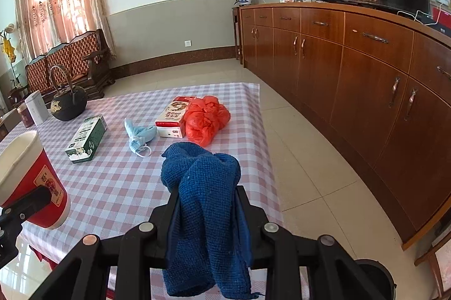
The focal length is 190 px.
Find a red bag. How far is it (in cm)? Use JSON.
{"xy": [205, 116], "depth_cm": 31.8}
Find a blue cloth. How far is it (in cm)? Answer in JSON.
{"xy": [209, 236], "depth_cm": 8.9}
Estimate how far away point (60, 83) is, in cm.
174.8
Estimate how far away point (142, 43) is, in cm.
228.3
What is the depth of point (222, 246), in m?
0.085
